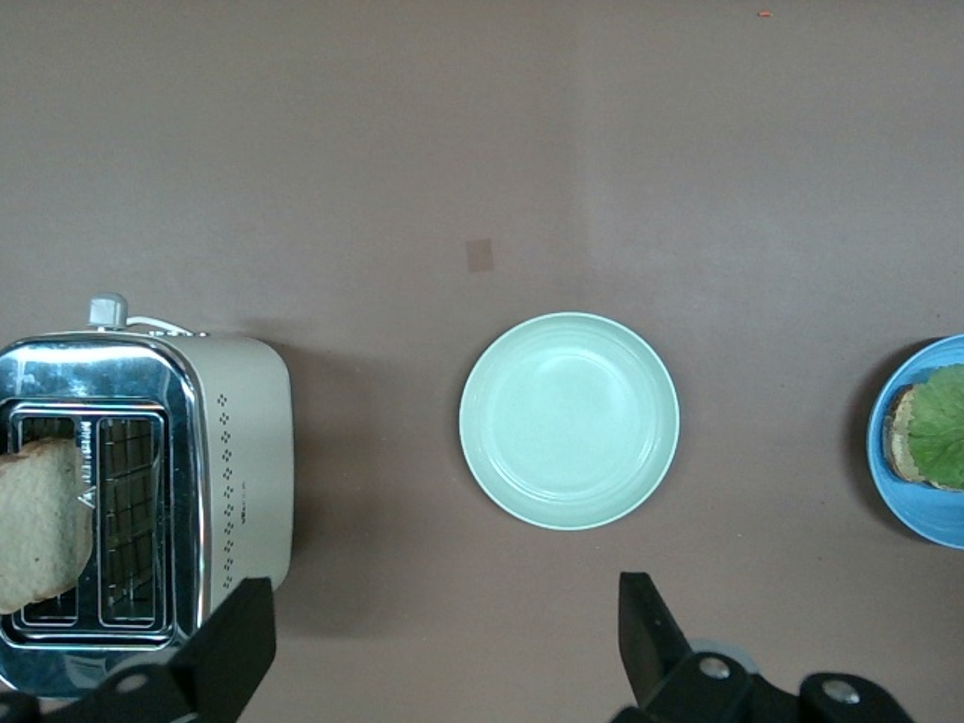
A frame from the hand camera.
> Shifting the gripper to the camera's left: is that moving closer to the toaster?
yes
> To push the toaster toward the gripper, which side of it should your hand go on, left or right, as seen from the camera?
left
